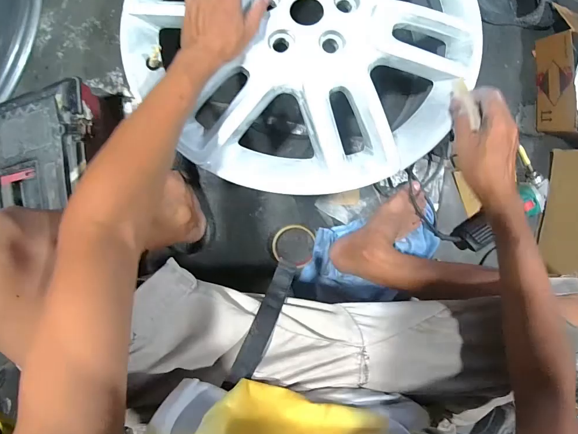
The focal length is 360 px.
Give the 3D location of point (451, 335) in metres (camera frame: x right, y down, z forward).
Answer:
(0.187, 0.137, 0.370)

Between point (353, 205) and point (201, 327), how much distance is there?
1.445ft

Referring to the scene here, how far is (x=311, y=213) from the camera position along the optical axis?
704 millimetres

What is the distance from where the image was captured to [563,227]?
0.620 meters

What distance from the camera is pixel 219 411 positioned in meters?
0.256

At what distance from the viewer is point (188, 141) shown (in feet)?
1.488

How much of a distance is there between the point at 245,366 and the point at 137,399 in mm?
114

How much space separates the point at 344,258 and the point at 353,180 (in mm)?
228

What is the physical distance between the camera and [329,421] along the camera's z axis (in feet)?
0.962

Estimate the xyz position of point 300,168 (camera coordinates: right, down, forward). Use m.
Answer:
(0.015, -0.063, 0.467)

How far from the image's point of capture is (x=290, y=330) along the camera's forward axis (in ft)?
1.262

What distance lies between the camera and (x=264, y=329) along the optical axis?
0.366 m

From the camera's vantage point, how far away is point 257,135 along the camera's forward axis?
0.676 m

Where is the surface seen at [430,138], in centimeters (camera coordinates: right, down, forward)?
(19.3, -11.0, 46.0)

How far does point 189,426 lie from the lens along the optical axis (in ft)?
0.794
